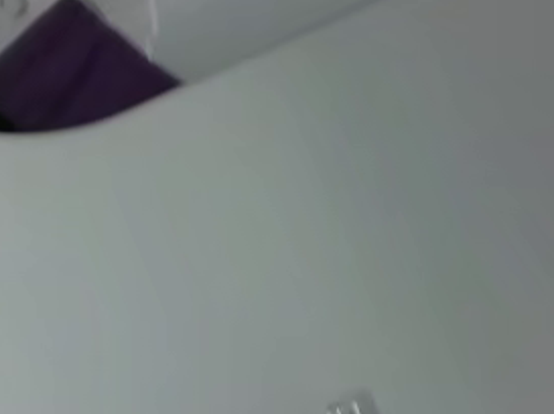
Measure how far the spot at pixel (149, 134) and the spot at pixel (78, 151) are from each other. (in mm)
14 millimeters.
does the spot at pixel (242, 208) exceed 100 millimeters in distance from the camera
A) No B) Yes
B) Yes
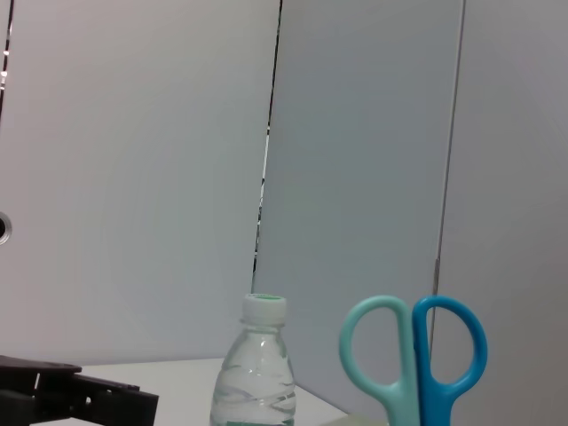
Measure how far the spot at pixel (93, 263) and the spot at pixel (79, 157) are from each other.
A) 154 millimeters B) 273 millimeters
A) 154 millimeters
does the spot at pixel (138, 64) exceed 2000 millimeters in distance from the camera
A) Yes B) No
B) No
